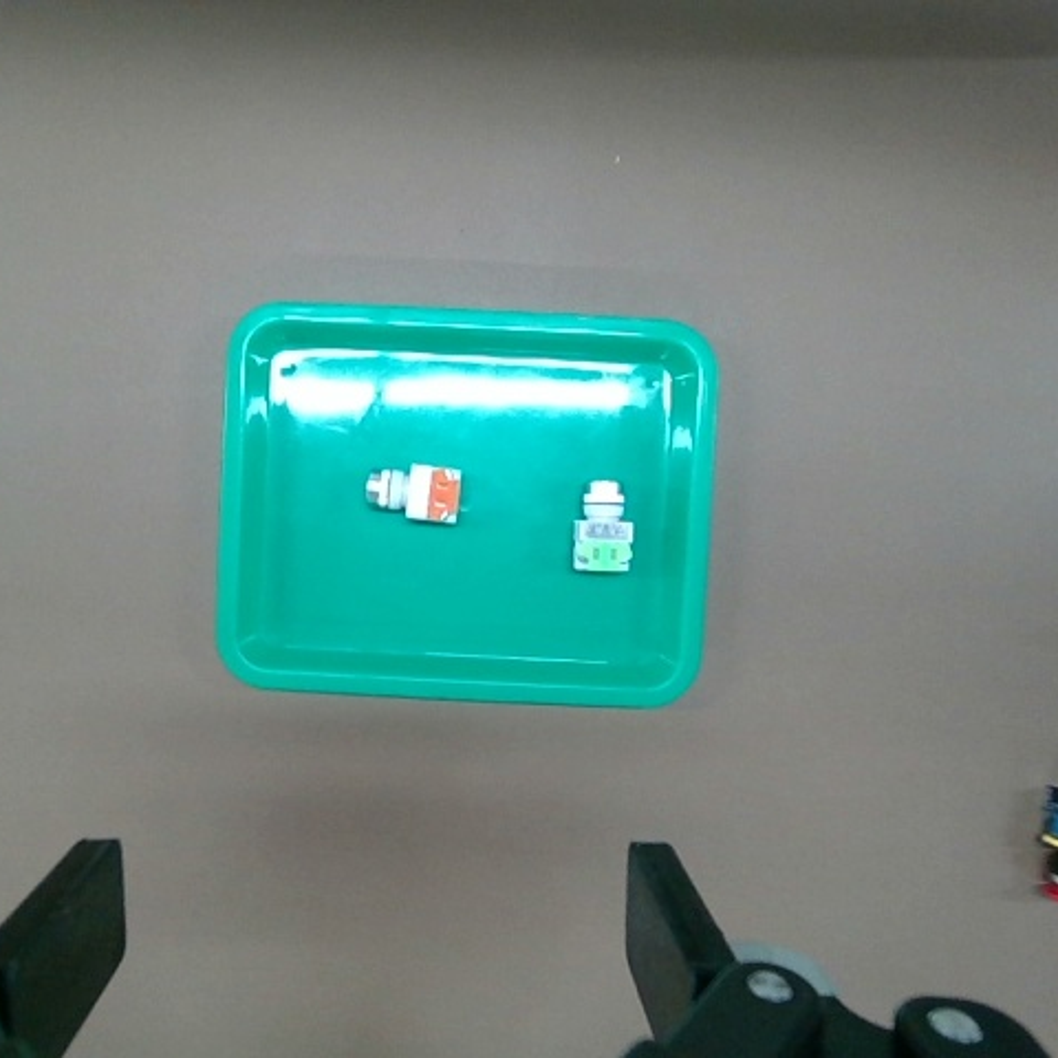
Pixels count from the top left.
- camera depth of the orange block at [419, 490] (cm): 58.8
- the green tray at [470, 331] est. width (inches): 13.2
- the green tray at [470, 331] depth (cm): 58.4
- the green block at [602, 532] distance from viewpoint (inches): 22.8
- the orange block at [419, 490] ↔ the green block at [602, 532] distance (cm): 12.8
